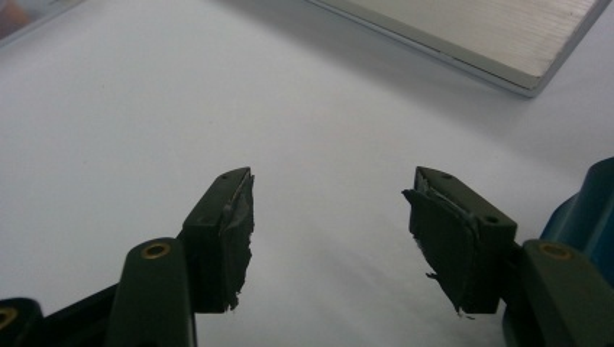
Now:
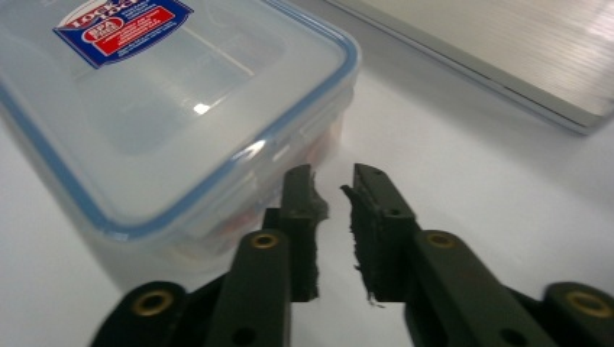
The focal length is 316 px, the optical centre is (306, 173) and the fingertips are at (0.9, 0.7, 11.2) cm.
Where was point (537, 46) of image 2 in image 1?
[485, 17]
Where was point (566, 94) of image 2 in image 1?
[510, 59]
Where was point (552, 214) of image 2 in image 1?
[495, 173]
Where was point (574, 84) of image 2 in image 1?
[518, 50]
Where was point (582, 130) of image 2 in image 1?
[527, 93]
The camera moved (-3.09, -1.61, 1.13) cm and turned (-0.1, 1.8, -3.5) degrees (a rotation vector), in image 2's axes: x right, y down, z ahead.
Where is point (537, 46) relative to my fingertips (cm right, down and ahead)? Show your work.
In image 1: (485, 17)
Lens distortion: small
With the camera's turn undone = (485, 17) rotated by (0.1, -1.8, 3.5) degrees = (481, 30)
Parallax in x = 481 - 537 = -56 px
Pixels from centre = 481 - 306 = 175 px
Depth = (focal length * move right - pixels from centre * move ahead) / parallax = (316 * (-3.09) - 175 * 1.13) / (-56) = (-976.44 - 197.75) / (-56) = -1174.19 / (-56) = 21.0 cm
Right of the camera ~ 15.6 cm
Down from the camera ~ -8.5 cm
Offset = (right, down, depth) - fingertips = (15.6, -8.5, 21.0) - (0.9, 0.7, 11.2) = (14.7, -9.2, 9.8) cm
Between the fingers? no
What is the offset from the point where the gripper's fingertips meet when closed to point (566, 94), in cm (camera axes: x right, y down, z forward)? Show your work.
In image 1: (510, 59)
Lens distortion: small
With the camera's turn undone = (510, 59) rotated by (0.1, -1.8, 3.5) degrees = (503, 73)
Parallax in x = 503 - 566 = -63 px
Pixels from centre = 503 - 306 = 197 px
Depth = (focal length * move right - pixels from centre * move ahead) / parallax = (316 * (-3.09) - 197 * 1.13) / (-63) = (-976.44 - 222.61) / (-63) = -1199.05 / (-63) = 19.0 cm
Right of the camera ~ 15.8 cm
Down from the camera ~ -4.8 cm
Offset = (right, down, depth) - fingertips = (15.8, -4.8, 19.0) - (0.9, 0.7, 11.2) = (14.9, -5.5, 7.8) cm
Between the fingers? no
